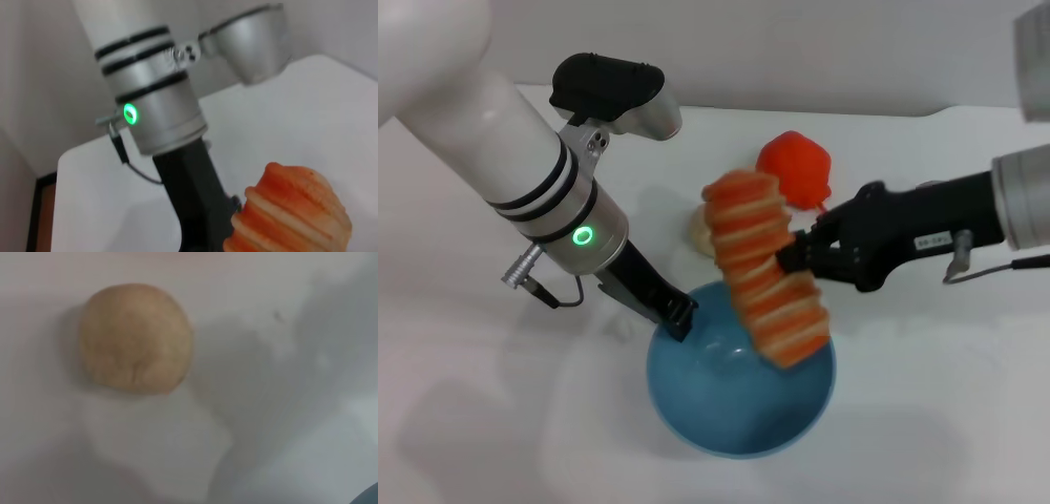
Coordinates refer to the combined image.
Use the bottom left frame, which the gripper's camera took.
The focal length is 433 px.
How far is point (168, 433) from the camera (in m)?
0.25
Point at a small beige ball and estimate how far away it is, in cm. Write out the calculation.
Position in the image: (136, 338)
Edges: (77, 339), (193, 339)
Apparent size = 193 - 77 = 116 px
True size ≈ 6.0 cm
Depth = focal length × true size / apparent size = 433 × 6.0 / 116 = 22.4 cm
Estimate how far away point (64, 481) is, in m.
0.23
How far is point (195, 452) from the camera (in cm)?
25.3
